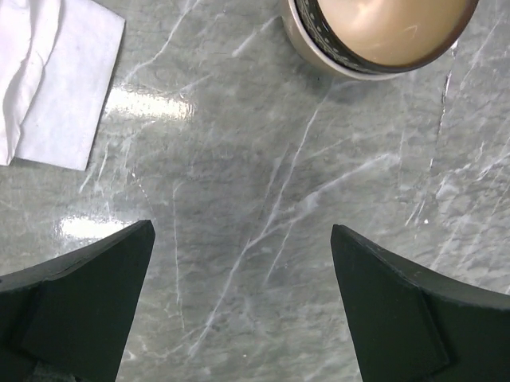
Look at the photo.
On which side, left or right, of the fingers is the beige bowl at (300, 39)?
(A) right
(B) left
A
Robot, how far forward along the gripper's pointing direction is the beige bowl at (300, 39) from your fingertips?
(A) 45 cm
(B) 22 cm
(C) 11 cm
C
